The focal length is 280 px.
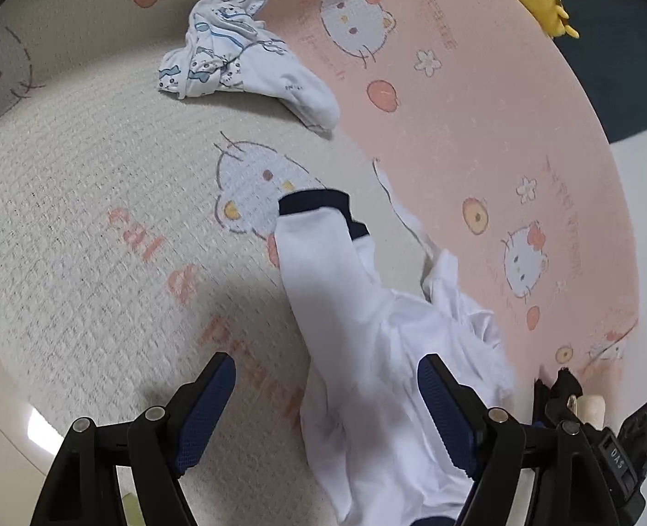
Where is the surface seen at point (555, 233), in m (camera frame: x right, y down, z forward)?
(0.519, -0.076, 0.478)

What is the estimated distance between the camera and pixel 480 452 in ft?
0.188

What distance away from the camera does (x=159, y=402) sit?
11.0 centimetres

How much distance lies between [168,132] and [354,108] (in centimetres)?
30.1

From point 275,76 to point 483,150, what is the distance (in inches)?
16.10

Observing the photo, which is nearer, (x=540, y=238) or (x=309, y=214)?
(x=309, y=214)

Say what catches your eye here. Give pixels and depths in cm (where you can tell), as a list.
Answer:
- cartoon-cat bedspread (76, 158)
- white shirt (375, 346): 17.5 cm
- small printed garment (233, 57): 18.2 cm

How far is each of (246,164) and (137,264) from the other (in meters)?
0.116

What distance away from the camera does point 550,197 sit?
0.443 meters

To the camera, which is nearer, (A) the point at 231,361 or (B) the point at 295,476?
(A) the point at 231,361

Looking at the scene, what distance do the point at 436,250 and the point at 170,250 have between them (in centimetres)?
28.1

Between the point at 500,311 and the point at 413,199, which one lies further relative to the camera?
the point at 500,311

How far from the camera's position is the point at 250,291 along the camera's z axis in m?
0.168

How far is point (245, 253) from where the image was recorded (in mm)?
177

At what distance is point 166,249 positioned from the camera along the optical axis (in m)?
0.143

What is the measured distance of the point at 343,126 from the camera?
33.2 cm

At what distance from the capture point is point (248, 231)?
7.26 inches

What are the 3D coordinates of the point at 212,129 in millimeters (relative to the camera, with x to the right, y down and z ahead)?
(-89, -108, 197)
